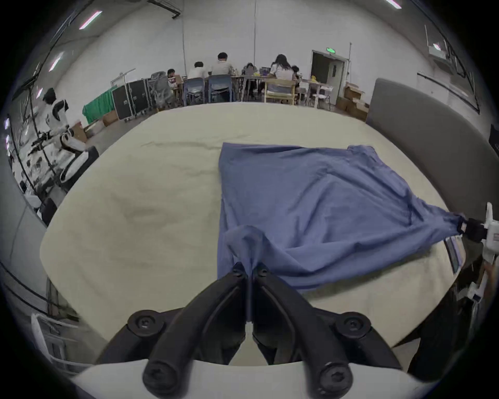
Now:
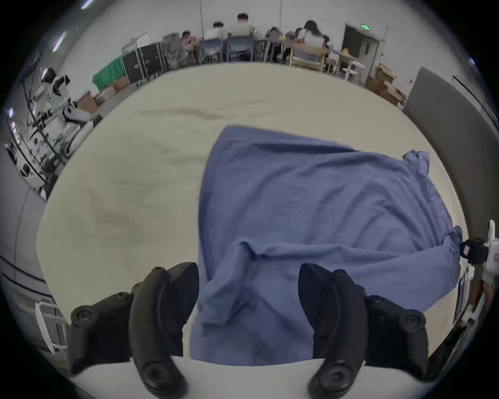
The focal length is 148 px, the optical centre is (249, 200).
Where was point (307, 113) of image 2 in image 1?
[277, 138]
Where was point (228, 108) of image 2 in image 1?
[223, 140]
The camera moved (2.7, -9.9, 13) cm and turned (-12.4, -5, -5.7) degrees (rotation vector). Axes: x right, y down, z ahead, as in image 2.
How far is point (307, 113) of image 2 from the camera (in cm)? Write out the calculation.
Same point in image 1: (277, 138)
Lens distortion: too large to triangulate
Depth by eye ~ 32.0 cm
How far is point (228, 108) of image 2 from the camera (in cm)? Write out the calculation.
Same point in image 1: (223, 140)
Lens distortion: too large to triangulate
Depth by eye ~ 32.3 cm
